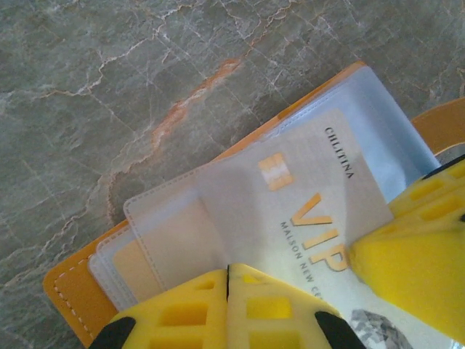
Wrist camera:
Q: left or right for the white credit card seen at (312, 195)
Options: right | left
A: right
Q: In the picture from the camera on the wrist, what's the up/down difference between the white credit card seen at (312, 195) and the gripper's direction line?
Options: 2 centimetres up | 2 centimetres down
A: 2 centimetres up
